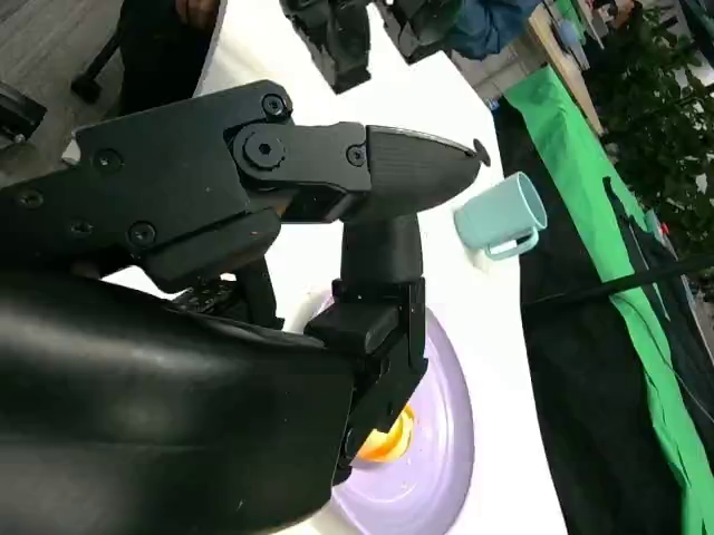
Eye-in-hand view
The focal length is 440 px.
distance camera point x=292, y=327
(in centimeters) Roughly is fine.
28
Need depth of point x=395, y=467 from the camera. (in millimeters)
294
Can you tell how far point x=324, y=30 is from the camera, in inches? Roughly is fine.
9
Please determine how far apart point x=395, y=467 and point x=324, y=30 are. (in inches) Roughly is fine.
11
